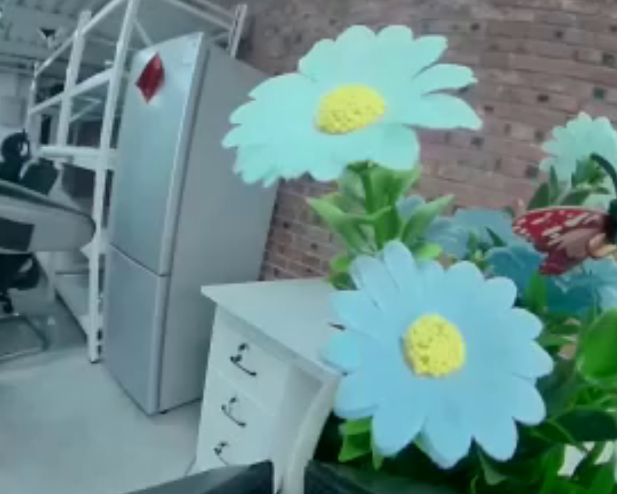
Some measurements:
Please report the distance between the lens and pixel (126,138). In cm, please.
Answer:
130.4 centimeters.
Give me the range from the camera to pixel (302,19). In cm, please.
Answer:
153.8 centimeters.
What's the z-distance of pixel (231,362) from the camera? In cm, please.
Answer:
95.3 centimeters.
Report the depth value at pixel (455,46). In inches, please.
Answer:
44.1 inches.
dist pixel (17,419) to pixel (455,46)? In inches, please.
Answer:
87.7 inches.
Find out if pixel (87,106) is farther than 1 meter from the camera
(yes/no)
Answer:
Yes.
